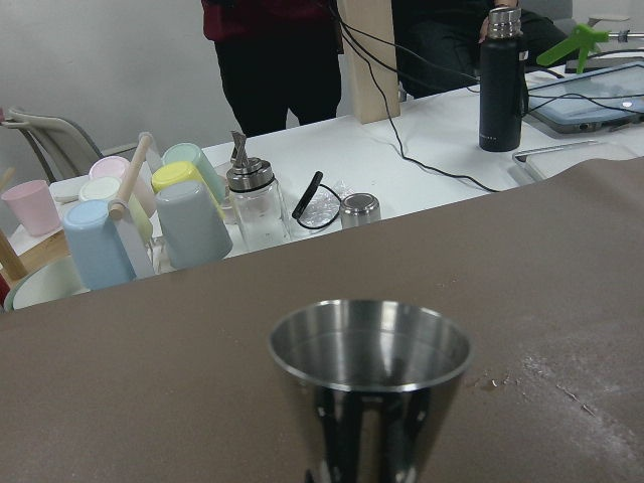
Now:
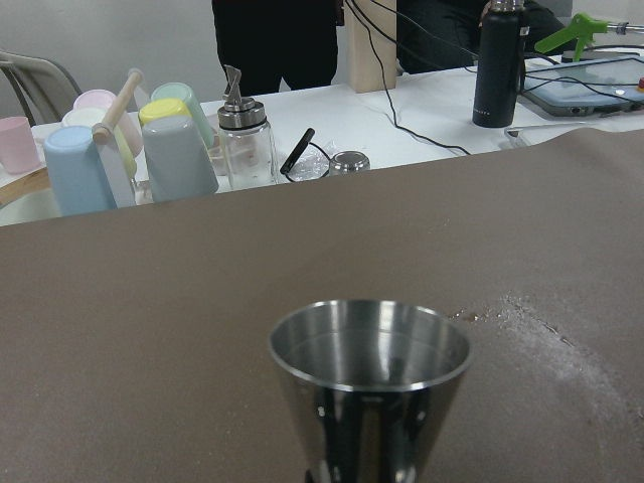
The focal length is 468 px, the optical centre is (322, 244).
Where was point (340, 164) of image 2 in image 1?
[350, 208]
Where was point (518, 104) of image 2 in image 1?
[524, 123]
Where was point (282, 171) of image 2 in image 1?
[294, 216]
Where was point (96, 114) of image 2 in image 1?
[110, 184]
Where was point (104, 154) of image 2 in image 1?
[120, 227]
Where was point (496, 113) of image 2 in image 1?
[503, 137]
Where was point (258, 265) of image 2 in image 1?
hidden
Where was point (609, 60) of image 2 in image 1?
[613, 69]
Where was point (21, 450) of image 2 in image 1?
out of view
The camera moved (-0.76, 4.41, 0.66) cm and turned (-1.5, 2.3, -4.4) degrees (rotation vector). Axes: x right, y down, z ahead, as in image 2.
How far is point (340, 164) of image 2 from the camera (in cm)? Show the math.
Match in image 1: (350, 208)
Lens distortion: small
Corrected for the turn = (350, 208) rotated by (1.5, -2.3, 4.4) degrees = (334, 197)
Parallax in y = 197 - 164 = 33 px
Pixels from centre = 197 - 244 = -47 px
Depth = (focal length * move down - pixels from centre * move ahead) / parallax = (468 * 4.41 - (-47) * 0.66) / 33 = (2063.88 - (-31.02)) / 33 = 2094.9 / 33 = 63.5 cm
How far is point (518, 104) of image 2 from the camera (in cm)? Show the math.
Match in image 1: (524, 123)
Lens distortion: small
Corrected for the turn = (524, 123) rotated by (1.5, -2.3, 4.4) degrees = (512, 127)
Parallax in y = 127 - 104 = 23 px
Pixels from centre = 127 - 244 = -117 px
Depth = (focal length * move down - pixels from centre * move ahead) / parallax = (468 * 4.41 - (-117) * 0.66) / 23 = (2063.88 - (-77.22)) / 23 = 2141.1 / 23 = 93.1 cm
